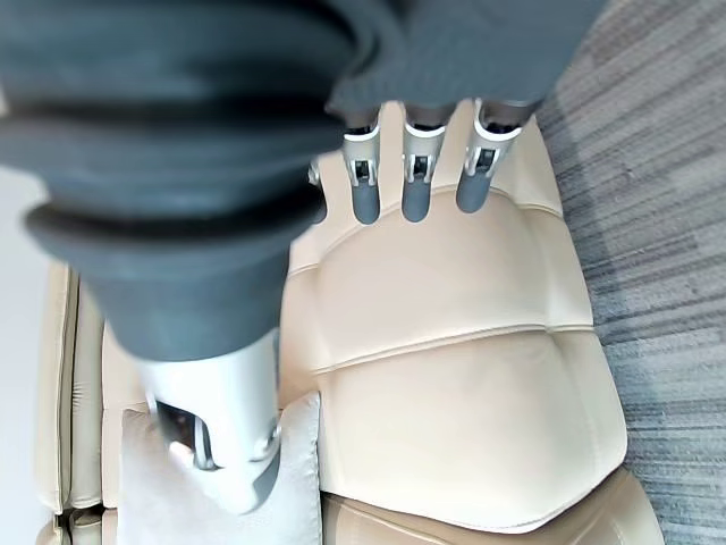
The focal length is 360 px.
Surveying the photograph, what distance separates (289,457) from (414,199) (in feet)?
1.762

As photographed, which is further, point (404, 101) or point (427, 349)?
point (427, 349)

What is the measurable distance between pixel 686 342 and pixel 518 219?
13.01 inches

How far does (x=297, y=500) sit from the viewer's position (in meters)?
0.579

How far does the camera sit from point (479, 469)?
0.398m

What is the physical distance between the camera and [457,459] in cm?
41.3

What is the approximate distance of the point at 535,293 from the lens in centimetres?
45.8

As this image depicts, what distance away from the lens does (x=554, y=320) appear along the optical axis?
0.475m

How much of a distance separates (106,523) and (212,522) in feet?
1.484

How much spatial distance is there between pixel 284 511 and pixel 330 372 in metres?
0.225

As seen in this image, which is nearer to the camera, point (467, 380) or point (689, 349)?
point (467, 380)

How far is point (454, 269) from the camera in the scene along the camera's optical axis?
0.445m

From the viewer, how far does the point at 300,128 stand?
0.054 metres

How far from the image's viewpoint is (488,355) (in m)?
0.416

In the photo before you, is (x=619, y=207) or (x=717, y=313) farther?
(x=619, y=207)

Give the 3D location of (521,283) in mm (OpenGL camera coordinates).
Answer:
(220, 7, -449)

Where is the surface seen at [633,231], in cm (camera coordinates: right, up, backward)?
(47.6, 9.5, -59.4)

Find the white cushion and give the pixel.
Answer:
(294, 477)
